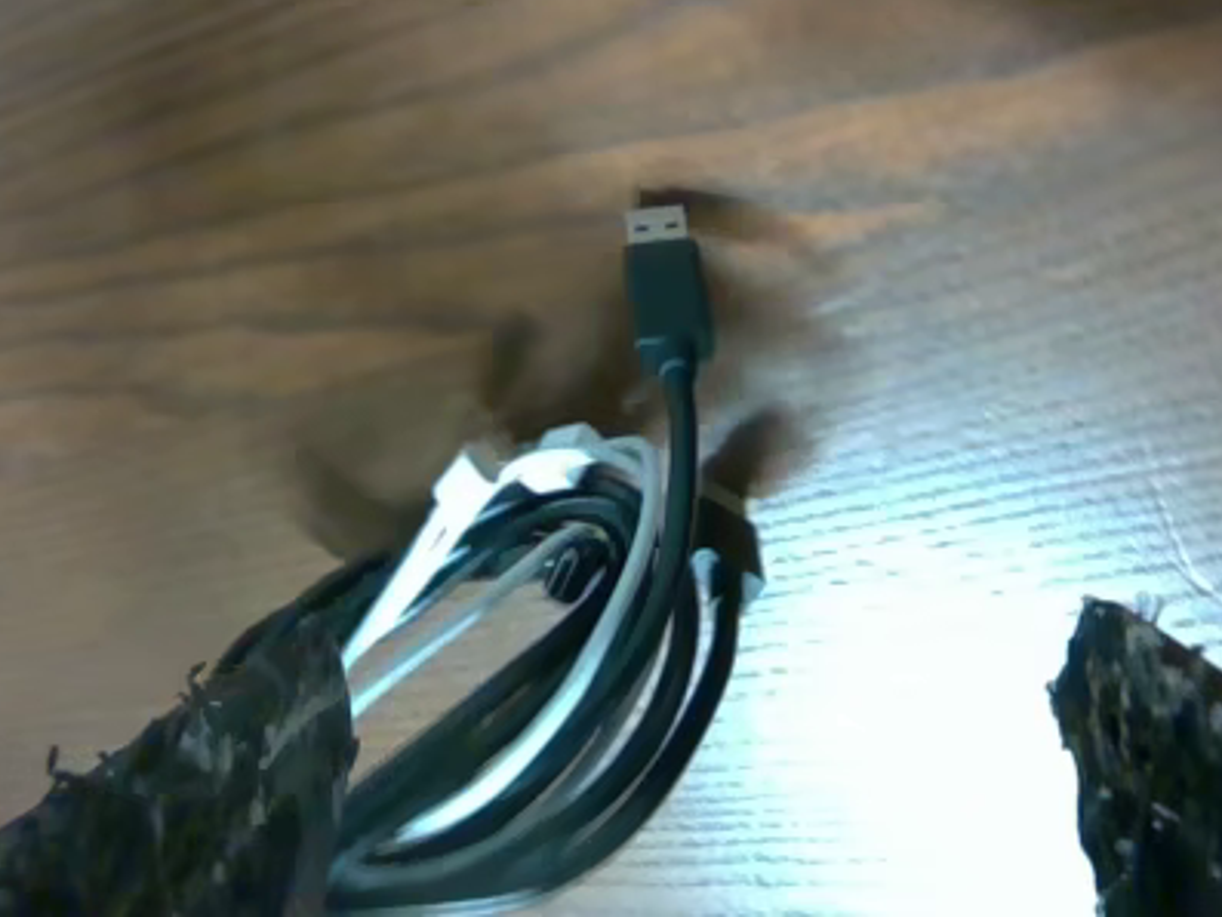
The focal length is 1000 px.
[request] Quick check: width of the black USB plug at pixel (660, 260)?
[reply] 1.4 centimeters
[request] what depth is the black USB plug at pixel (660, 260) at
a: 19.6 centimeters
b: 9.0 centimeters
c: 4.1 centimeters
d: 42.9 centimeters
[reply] a: 19.6 centimeters
